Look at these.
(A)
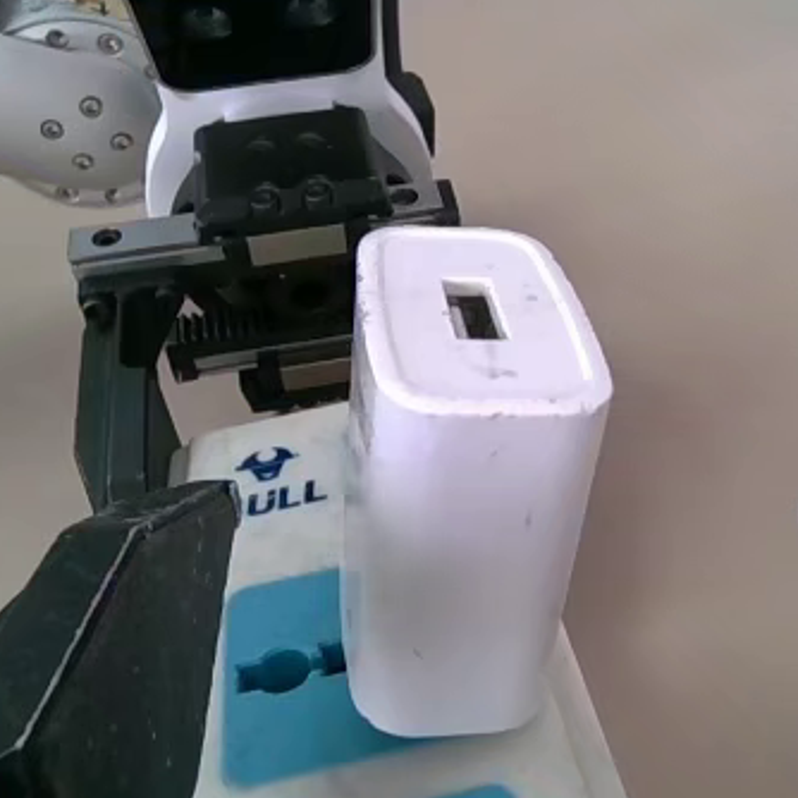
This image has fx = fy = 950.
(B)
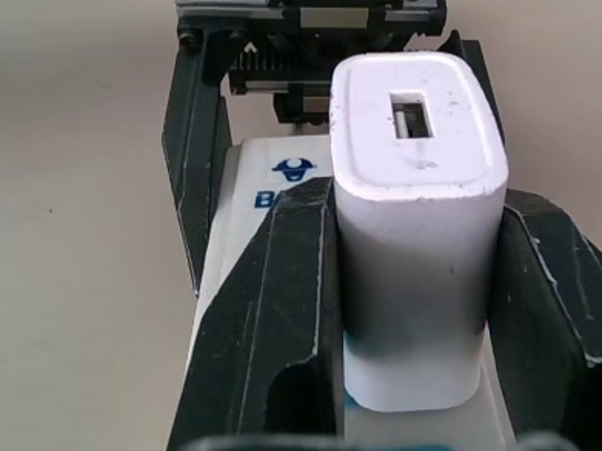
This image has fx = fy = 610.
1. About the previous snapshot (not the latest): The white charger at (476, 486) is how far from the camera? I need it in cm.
Looks like 10.0 cm.
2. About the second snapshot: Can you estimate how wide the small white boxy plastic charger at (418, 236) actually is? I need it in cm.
About 2.1 cm, judging by the image.
